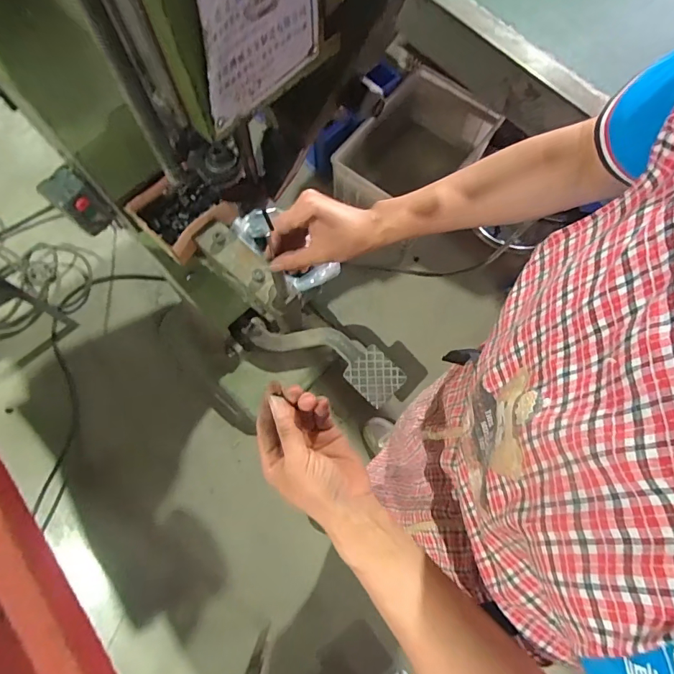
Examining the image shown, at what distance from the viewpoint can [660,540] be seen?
0.531 ft

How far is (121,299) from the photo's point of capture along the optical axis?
1.466 m

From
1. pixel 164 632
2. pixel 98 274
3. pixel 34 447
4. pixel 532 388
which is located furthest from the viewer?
pixel 98 274

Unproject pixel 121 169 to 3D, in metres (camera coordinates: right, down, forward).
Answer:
(-0.273, -0.211, 0.538)

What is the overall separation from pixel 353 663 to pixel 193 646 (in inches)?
17.57

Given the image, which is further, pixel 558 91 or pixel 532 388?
pixel 558 91

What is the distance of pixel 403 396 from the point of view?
1.389m

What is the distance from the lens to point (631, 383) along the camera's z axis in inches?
7.43

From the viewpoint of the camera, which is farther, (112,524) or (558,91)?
(112,524)

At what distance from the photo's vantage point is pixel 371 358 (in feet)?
4.195

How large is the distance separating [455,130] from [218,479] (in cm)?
150.7

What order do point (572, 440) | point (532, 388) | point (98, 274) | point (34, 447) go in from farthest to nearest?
1. point (98, 274)
2. point (34, 447)
3. point (532, 388)
4. point (572, 440)

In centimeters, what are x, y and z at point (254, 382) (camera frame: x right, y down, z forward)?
(-25.4, 14.0, 130.4)

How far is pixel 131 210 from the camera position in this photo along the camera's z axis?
1.956 ft

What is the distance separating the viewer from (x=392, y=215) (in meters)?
0.435

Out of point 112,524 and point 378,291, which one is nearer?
point 112,524

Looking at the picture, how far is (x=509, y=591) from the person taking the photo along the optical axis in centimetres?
30.7

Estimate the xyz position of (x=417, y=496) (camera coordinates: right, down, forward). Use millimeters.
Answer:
(97, 192, 511)

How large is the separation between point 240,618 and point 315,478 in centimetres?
116.7

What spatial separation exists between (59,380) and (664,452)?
5.379 ft

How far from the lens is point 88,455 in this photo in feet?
4.223

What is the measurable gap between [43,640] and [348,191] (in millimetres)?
1306

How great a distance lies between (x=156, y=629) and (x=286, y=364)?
817 mm
